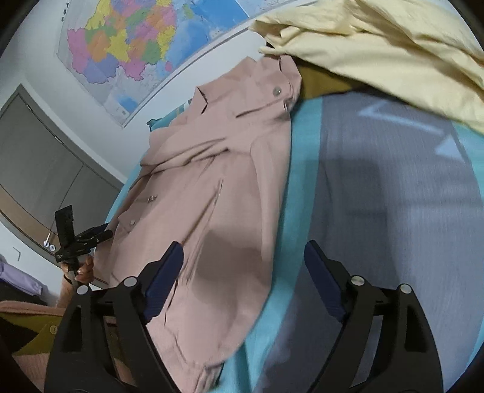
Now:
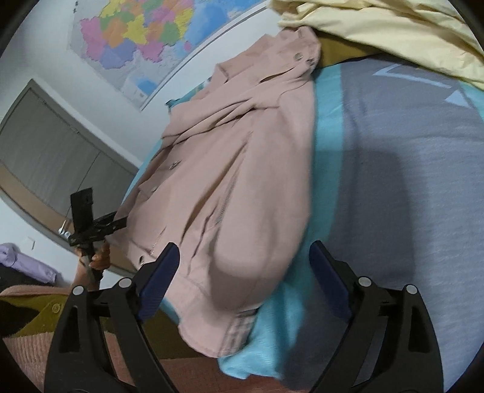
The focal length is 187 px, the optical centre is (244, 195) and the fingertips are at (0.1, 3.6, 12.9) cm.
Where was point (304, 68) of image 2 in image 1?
[281, 109]
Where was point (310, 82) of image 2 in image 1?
[287, 123]
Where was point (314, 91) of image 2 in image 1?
[291, 133]
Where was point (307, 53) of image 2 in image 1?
[286, 89]
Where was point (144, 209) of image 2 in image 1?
[124, 244]
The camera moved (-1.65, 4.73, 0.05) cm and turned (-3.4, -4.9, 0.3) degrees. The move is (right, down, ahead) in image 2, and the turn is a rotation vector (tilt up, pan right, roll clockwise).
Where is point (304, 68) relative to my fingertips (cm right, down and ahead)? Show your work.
Match in image 1: (281, 109)
Lens distortion: too large to triangulate
Estimated depth ≈ 19.3 cm
Right of the camera ≈ 7.8 cm
Down from the camera ≈ -16.5 cm
From the fingertips = (right, down, depth) - fingertips = (7.8, -16.5, 19.3) - (0.1, 3.6, 12.9) = (7.7, -20.1, 6.4) cm
Between the fingers? no
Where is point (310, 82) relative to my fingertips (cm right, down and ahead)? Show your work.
Match in image 1: (287, 123)
Lens distortion: too large to triangulate
Estimated depth ≈ 20.5 cm
Right of the camera ≈ 8.9 cm
Down from the camera ≈ -15.0 cm
From the fingertips = (right, down, depth) - fingertips = (8.9, -15.0, 20.5) - (0.1, 3.6, 12.9) = (8.8, -18.6, 7.6) cm
Between the fingers? no
